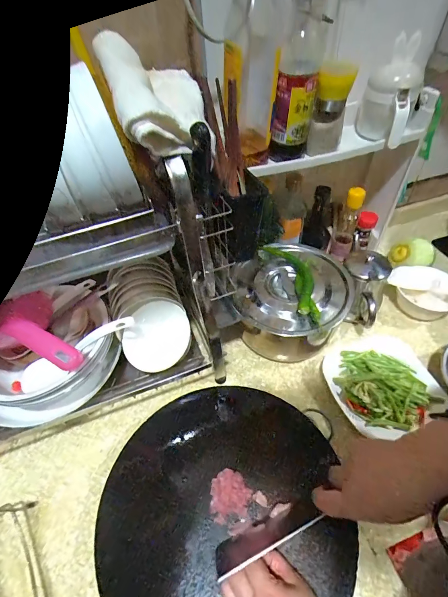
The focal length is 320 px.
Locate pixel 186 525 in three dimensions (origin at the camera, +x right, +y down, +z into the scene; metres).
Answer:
(-0.051, 0.307, 0.427)

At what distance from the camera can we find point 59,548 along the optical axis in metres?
0.446

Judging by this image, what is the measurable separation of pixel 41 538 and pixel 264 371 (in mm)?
426

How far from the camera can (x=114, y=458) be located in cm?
52.2

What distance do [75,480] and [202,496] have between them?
0.216 m

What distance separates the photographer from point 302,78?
1.371ft

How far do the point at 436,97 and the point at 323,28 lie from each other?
23.3 cm

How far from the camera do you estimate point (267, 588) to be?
0.333 metres

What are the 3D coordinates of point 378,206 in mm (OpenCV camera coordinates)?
(356, -213, 728)

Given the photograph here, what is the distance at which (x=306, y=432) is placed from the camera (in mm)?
491

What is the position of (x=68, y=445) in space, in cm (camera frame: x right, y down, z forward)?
(-26.7, 25.2, 54.0)

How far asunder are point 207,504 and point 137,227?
0.387 meters

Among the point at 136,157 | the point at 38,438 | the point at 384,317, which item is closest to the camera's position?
the point at 136,157

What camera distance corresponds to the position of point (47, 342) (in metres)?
0.377

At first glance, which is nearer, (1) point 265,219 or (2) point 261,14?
(2) point 261,14

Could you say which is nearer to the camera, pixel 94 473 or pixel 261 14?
pixel 261 14

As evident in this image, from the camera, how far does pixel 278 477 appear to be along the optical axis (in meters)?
0.453

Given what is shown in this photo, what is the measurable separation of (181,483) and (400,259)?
0.639 meters

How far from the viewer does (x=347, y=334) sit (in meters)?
0.654

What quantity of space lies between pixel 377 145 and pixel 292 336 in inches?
14.28

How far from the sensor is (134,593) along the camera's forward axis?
1.265 feet

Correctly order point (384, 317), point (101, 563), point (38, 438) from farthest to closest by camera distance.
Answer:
point (384, 317), point (38, 438), point (101, 563)
